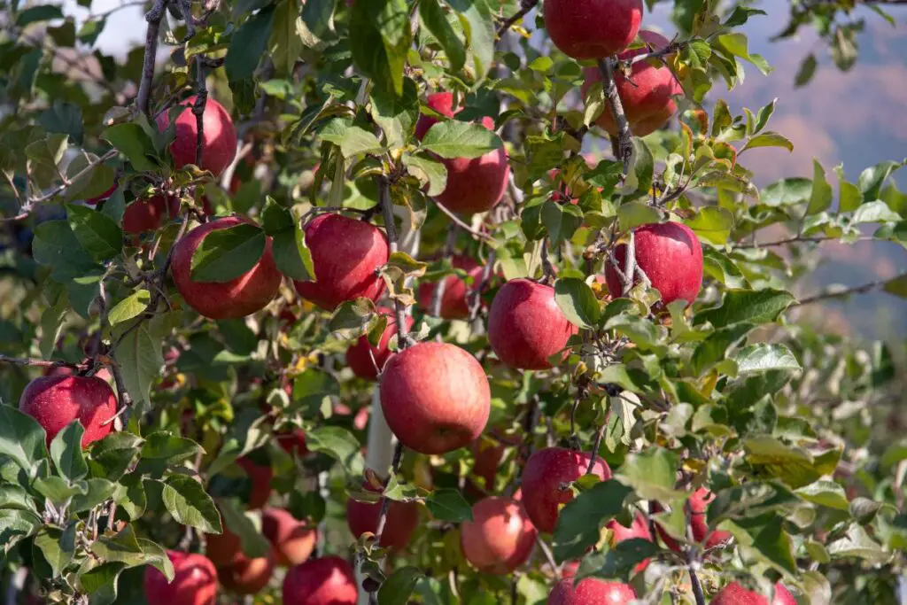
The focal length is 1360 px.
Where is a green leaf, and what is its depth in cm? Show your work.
Pixel: (748, 307)
Endpoints: (695, 317), (794, 298)
Size in pixels = √((794 - 695)² + (317 - 298)²) = 101 px
Real size ≈ 7.3 cm
Distance from the camera = focal length × real size / size in pixels = 1360 × 7.3 / 101 = 98.3 cm
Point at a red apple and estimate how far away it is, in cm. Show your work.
Pixel: (435, 398)
Endpoints: (398, 354), (471, 440)
Size in pixels = √((471 - 398)² + (440 - 354)²) = 113 px
Real size ≈ 8.8 cm
Distance from the camera = focal length × real size / size in pixels = 1360 × 8.8 / 113 = 105.9 cm
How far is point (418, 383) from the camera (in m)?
1.051
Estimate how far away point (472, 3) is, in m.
0.990
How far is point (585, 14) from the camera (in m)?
1.092
